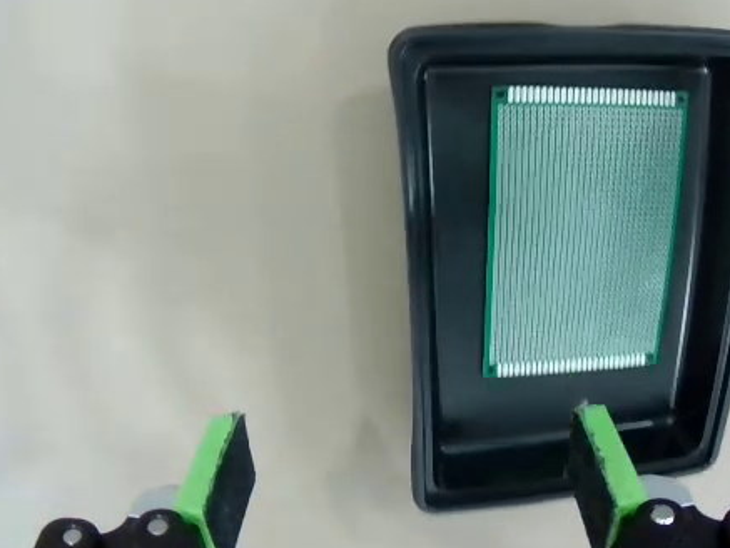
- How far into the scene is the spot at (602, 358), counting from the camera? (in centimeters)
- approx. 24.8cm
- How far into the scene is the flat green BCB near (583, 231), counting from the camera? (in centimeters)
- approx. 22.6cm
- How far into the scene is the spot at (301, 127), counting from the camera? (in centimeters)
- approx. 21.7cm
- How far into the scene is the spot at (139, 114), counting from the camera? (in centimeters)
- approx. 21.5cm
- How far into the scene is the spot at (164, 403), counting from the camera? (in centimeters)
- approx. 26.4cm
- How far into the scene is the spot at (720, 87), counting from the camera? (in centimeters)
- approx. 19.4cm
